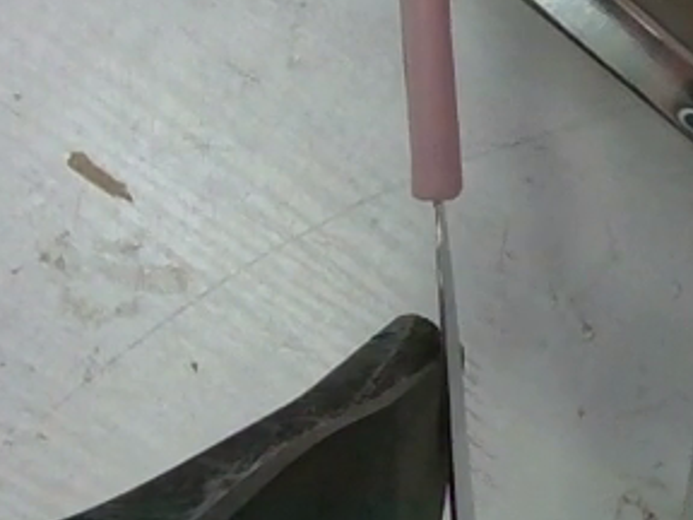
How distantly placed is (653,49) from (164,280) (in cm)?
9.7

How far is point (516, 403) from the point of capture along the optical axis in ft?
0.642

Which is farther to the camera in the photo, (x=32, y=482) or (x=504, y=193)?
(x=32, y=482)

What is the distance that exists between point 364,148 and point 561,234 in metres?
0.038

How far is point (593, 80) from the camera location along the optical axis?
0.177 m

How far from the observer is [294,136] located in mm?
190

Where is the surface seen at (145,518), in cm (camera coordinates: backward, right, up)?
(-8.3, -1.4, -1.9)

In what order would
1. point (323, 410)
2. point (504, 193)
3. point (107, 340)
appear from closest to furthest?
1. point (323, 410)
2. point (504, 193)
3. point (107, 340)

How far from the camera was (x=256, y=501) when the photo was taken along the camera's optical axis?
0.085m

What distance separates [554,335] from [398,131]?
0.047m

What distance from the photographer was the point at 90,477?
21.5 centimetres

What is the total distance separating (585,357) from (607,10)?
0.064 m

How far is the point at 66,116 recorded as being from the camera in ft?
0.645

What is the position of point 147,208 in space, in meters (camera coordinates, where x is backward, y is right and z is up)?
(-0.198, -0.034, 0.009)

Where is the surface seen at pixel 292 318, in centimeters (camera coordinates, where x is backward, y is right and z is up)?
(-19.9, -0.9, -1.1)

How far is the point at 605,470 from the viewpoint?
7.71 inches

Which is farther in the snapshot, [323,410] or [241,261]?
[241,261]

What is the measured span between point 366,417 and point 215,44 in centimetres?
10.2

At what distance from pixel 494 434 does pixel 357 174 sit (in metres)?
0.055

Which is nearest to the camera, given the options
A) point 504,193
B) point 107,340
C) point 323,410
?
point 323,410

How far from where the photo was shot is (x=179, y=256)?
0.200 meters

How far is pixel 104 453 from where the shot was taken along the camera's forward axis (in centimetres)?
21.3

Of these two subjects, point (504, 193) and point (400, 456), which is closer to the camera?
point (400, 456)
